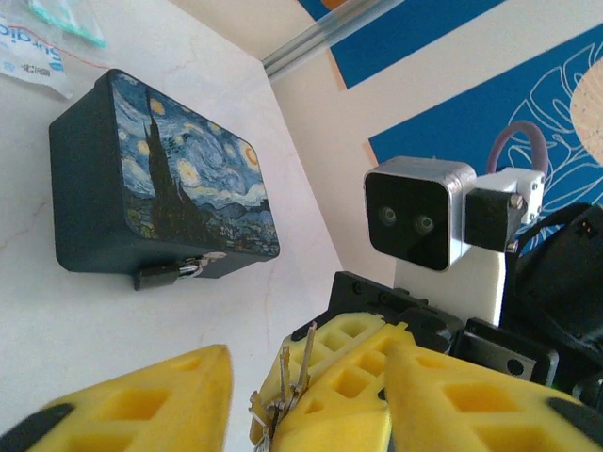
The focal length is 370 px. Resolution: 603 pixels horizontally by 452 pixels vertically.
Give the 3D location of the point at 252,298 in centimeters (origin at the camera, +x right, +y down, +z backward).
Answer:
(-5.7, 8.4, -42.1)

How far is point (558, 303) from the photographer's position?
18.3cm

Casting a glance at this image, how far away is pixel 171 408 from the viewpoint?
6.3cm

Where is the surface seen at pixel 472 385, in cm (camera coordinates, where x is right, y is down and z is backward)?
(3.3, 3.1, -7.1)

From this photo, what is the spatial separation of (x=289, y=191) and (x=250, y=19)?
308 millimetres

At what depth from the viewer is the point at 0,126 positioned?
248 mm

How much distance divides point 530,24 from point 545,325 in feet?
2.097

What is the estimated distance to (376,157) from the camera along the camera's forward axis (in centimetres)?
73.5

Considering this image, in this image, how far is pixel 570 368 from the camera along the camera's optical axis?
7.81 inches

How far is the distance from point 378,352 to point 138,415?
88mm

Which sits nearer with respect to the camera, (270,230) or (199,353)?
(199,353)

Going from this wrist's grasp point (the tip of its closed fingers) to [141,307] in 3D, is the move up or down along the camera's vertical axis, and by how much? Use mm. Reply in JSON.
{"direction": "down", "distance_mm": 31}

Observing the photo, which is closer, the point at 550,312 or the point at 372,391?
the point at 372,391

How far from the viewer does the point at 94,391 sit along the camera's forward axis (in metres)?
0.068

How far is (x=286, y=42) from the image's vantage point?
749mm

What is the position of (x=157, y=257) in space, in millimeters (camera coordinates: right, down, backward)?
(-103, 24, -263)

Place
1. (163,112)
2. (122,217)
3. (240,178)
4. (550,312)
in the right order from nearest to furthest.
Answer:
(550,312) → (122,217) → (163,112) → (240,178)

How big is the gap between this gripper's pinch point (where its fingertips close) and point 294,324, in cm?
39.7

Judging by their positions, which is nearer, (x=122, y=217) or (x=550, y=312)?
(x=550, y=312)

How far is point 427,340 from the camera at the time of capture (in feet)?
0.452

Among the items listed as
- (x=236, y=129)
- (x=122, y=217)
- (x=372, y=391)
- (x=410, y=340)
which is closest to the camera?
(x=372, y=391)

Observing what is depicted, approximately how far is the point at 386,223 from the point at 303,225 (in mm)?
464

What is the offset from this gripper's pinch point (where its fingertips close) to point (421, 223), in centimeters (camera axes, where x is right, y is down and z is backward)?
(4.7, -3.5, -5.7)

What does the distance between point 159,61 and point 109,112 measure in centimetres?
23.5

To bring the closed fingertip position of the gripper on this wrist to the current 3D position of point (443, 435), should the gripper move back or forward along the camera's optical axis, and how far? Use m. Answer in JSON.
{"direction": "back", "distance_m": 0.036}

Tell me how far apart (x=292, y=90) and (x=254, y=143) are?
10.84 inches

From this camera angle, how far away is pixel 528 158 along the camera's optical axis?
2.077 feet
